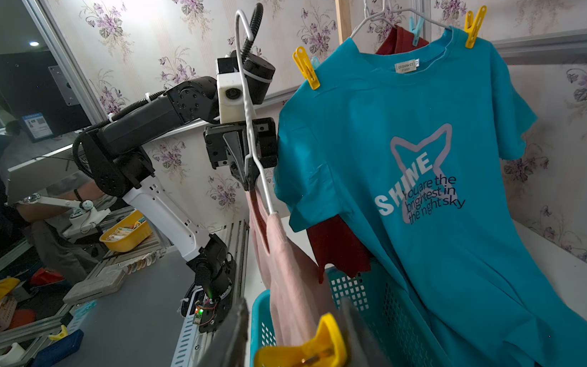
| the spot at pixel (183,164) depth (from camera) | 83 centimetres |
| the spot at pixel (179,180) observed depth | 85 centimetres |
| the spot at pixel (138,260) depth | 83 centimetres |
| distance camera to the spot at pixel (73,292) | 77 centimetres |
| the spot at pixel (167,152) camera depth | 80 centimetres |
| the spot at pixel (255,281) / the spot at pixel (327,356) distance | 61 centimetres |
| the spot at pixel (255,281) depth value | 65 centimetres |
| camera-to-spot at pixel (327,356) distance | 8 centimetres |
